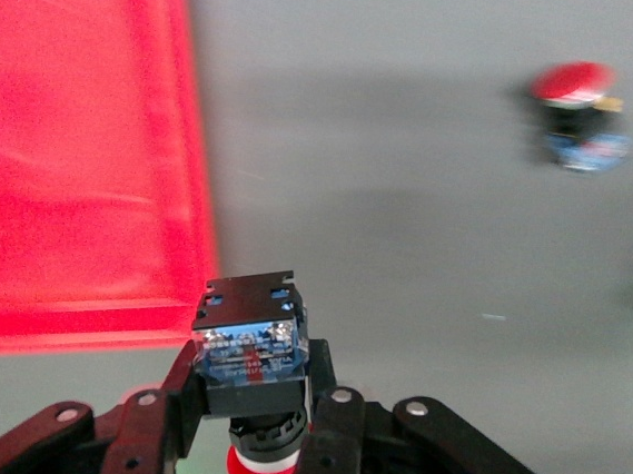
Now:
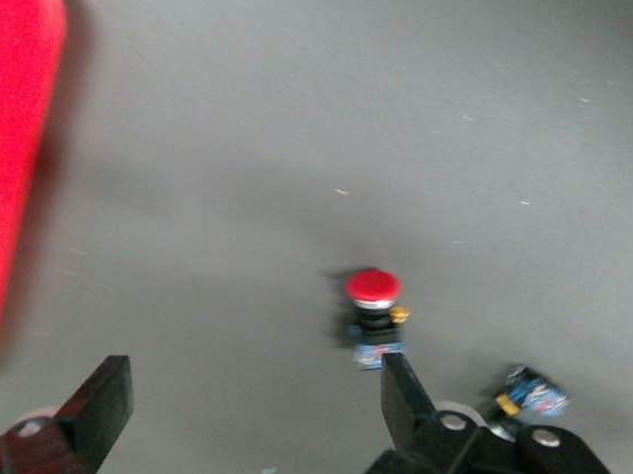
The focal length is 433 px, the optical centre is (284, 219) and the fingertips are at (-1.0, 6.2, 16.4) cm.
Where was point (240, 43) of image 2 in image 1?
out of view
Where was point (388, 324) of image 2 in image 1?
[601, 119]
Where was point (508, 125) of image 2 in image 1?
out of view
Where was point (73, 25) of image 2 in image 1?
out of view
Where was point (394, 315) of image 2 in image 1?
[606, 108]
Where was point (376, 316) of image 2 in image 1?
[583, 116]
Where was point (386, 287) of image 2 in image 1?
[590, 79]
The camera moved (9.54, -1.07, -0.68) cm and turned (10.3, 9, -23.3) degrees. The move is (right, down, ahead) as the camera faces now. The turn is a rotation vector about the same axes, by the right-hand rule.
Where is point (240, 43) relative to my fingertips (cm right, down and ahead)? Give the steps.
Match in image 1: out of view, so can't triangulate
Depth: about 28.7 cm
Right of the camera = (x - centre x) * depth / focal length = (240 - 284) * 28.7 / 433 = -2.9 cm
Down from the camera = (y - centre y) * depth / focal length = (43 - 219) * 28.7 / 433 = -11.7 cm
Offset = (right, down, depth) - fingertips = (-2.9, -11.7, 28.7) - (-1.0, 6.2, 16.4) = (-1.9, -17.9, 12.3) cm
Is that point where the fingertips would close? no
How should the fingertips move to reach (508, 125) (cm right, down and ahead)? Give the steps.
Match in image 1: out of view, so can't triangulate
Depth: about 31.2 cm
Right of the camera: about 16.3 cm
Down from the camera: about -6.9 cm
Offset = (right, down, depth) - fingertips = (16.3, -6.9, 31.2) - (-1.0, 6.2, 16.4) = (17.3, -13.1, 14.8) cm
Is that point where the fingertips would close? no
